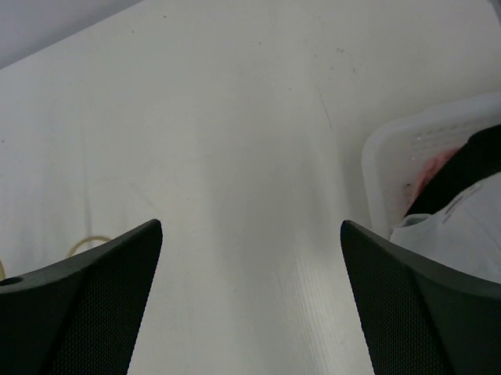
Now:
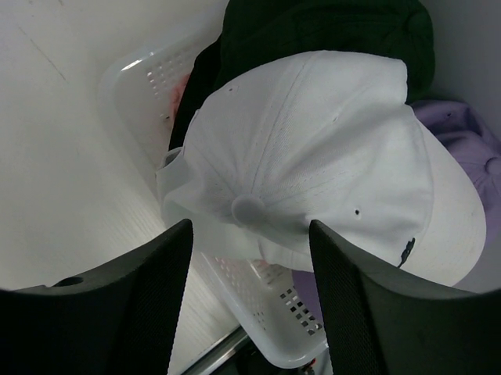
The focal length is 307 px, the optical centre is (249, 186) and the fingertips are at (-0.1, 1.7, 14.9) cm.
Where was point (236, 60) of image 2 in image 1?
out of view
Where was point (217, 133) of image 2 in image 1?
out of view
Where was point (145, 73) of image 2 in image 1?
[414, 137]
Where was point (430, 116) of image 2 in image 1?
out of view
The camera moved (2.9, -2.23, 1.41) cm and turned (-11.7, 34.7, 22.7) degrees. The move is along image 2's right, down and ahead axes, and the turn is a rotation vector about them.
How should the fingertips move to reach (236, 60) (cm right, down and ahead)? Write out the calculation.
Match in image 1: out of view, so can't triangulate
Depth ~ 21.8 cm
Right of the camera = (x - centre x) * depth / focal length = (236 - 249) * 21.8 / 307 = -0.9 cm
Down from the camera = (y - centre y) * depth / focal length = (60 - 186) * 21.8 / 307 = -8.9 cm
Offset = (right, down, depth) - fingertips = (-0.9, -8.9, 21.8) - (-0.1, 1.7, 14.9) = (-0.8, -10.6, 6.9) cm
Between the fingers? no
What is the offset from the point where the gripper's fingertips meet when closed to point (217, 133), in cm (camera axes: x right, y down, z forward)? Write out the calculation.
Match in image 1: out of view, so can't triangulate
Depth ~ 17.1 cm
Right of the camera = (x - centre x) * depth / focal length = (217 - 249) * 17.1 / 307 = -1.8 cm
Down from the camera = (y - centre y) * depth / focal length = (133 - 186) * 17.1 / 307 = -3.0 cm
Offset = (right, down, depth) - fingertips = (-1.8, -3.0, 17.1) - (-0.1, 1.7, 14.9) = (-1.7, -4.7, 2.2) cm
Between the fingers? no
